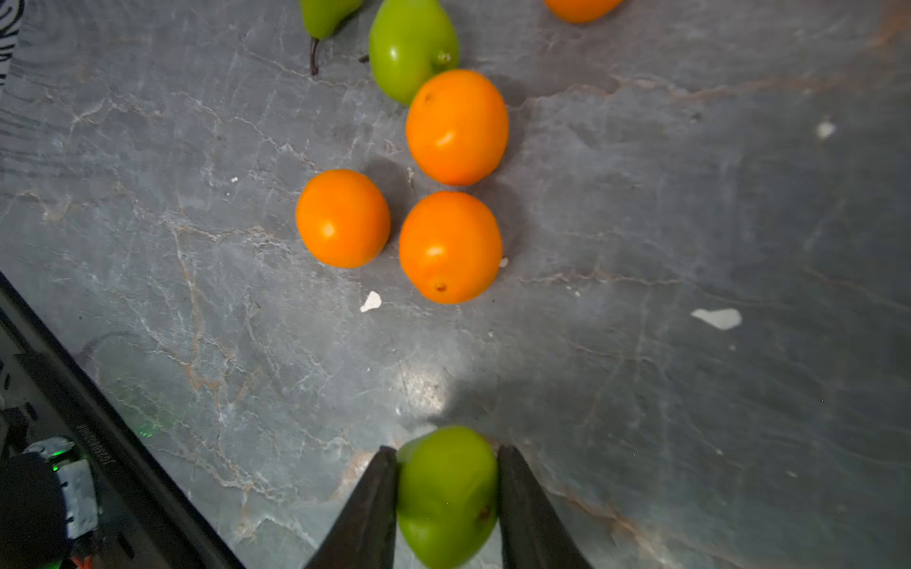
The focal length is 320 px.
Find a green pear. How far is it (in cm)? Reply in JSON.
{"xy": [413, 32], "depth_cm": 9.9}
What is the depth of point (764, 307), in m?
0.09
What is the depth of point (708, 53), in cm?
9.5
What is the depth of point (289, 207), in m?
0.15
